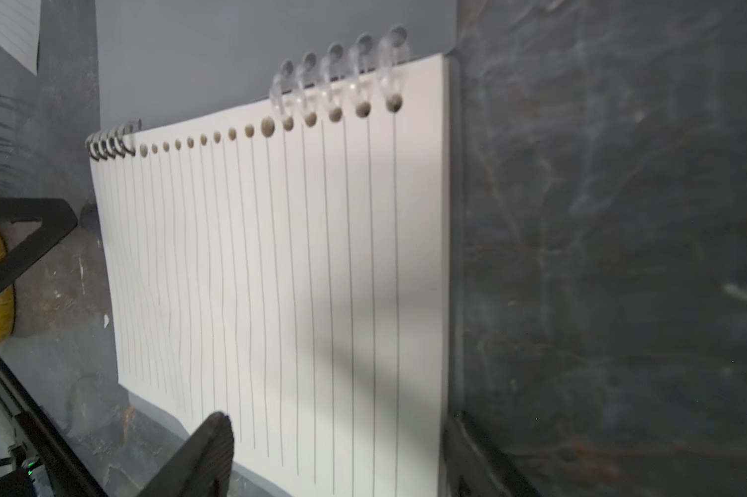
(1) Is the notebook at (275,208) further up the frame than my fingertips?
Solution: Yes.
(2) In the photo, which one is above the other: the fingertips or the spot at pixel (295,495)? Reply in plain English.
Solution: In the photo, the fingertips are above the spot at pixel (295,495).
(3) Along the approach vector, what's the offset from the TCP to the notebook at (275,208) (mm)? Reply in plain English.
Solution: About 49 mm along the axis.
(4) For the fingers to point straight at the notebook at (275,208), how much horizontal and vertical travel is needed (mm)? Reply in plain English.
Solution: Adjust 24 mm to the left and 43 mm up.
